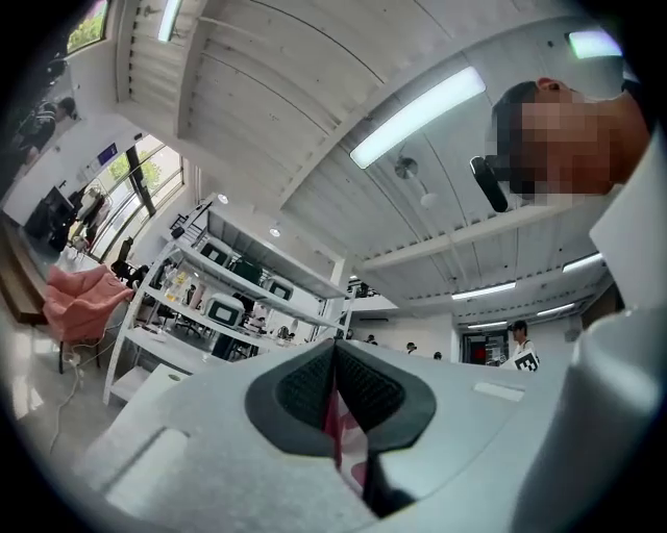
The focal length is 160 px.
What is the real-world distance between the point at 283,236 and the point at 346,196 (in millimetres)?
5682

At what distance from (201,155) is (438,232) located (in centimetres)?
374.1

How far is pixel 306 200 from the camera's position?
7.532ft

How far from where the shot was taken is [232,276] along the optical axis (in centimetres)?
120.8

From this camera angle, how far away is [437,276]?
300.4 centimetres

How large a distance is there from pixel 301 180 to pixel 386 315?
535.4cm

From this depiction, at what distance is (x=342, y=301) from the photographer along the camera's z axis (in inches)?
102.65

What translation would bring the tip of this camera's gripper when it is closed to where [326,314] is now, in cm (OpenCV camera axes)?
(-10.6, 73.9, 227.8)

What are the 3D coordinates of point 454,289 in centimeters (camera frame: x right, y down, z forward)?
(294.1, 62.2, 323.0)

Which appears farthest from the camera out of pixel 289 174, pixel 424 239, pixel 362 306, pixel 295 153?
pixel 362 306

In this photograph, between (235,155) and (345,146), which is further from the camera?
(235,155)

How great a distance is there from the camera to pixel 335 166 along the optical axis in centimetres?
173.3

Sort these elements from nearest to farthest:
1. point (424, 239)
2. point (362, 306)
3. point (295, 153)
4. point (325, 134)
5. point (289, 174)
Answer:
point (325, 134)
point (295, 153)
point (289, 174)
point (424, 239)
point (362, 306)

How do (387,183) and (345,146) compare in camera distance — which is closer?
(345,146)

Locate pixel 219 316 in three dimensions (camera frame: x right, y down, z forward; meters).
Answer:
(-0.953, 0.444, 1.121)

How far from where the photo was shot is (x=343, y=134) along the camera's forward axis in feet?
4.020

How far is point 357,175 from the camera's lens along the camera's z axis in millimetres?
1769

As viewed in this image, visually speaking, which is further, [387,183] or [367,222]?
[367,222]

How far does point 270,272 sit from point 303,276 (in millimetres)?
503

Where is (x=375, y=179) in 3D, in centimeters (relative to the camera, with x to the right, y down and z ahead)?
(52.0, -103.5, 175.1)

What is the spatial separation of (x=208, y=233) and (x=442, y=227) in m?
2.986

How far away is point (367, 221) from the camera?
2.356m

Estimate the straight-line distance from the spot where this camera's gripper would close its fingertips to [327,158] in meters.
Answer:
2.042

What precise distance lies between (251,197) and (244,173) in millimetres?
413

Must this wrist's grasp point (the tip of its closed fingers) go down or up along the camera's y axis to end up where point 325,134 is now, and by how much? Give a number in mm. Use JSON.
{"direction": "up", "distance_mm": 1461}

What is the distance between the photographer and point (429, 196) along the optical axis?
1.410m

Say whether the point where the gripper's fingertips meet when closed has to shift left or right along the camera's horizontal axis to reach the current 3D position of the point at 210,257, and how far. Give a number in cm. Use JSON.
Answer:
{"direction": "left", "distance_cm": 114.9}
